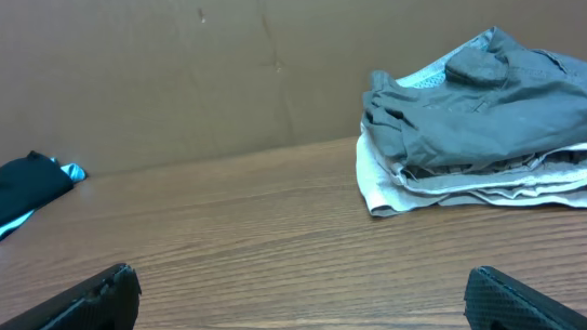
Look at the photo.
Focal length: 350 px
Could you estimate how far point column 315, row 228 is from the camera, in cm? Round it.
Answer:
42 centimeters
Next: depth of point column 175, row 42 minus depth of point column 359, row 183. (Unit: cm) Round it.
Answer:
14 centimeters
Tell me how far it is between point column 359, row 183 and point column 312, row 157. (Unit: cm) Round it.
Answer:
15 centimeters
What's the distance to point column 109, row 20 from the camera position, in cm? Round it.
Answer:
58 centimeters
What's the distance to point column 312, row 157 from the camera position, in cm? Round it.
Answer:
59 centimeters
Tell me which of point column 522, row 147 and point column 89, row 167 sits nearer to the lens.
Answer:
Point column 522, row 147
